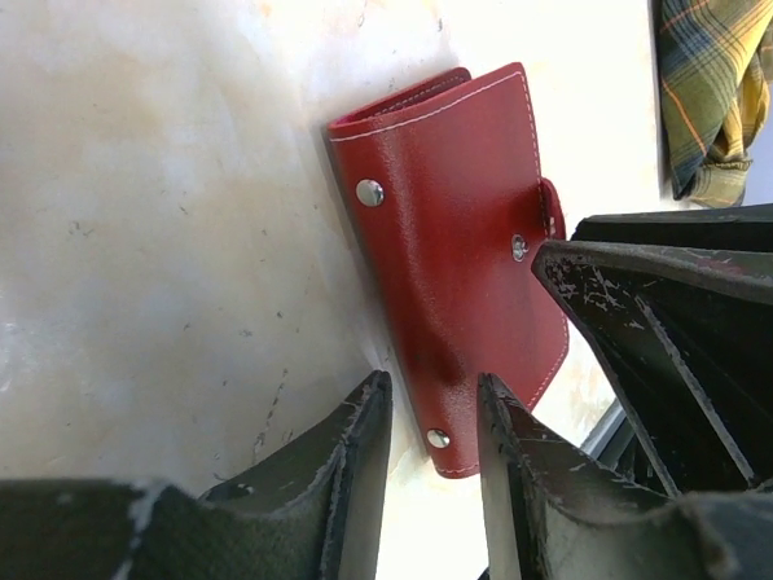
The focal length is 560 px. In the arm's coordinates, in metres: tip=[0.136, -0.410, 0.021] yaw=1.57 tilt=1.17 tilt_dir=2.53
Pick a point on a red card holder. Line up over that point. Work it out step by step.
Red card holder: at (448, 193)
Going straight down, the gripper lands at: (428, 383)
Offset right in the picture ≈ -0.001 m
Offset up in the picture ≈ 0.049 m
Picture right, in the arm's axes = (cos(yaw), sin(yaw)) = (cos(1.57), sin(1.57)) = (0.001, 1.000)
Picture up, in the arm's axes = (-sin(yaw), cos(yaw)) = (-1.000, 0.001)
Move = offset right * picture right + offset up * picture up = -0.001 * (0.001, 1.000) + 0.049 * (-1.000, 0.001) = (-0.049, -0.001) m
Target = tip + move = (0.136, -0.410) + (-0.049, -0.001) = (0.087, -0.411) m
Distance to move = sqrt((-0.049)^2 + (-0.001)^2) = 0.049 m
Lined up to begin with (within 0.02 m)? 0.049 >= 0.02, so no
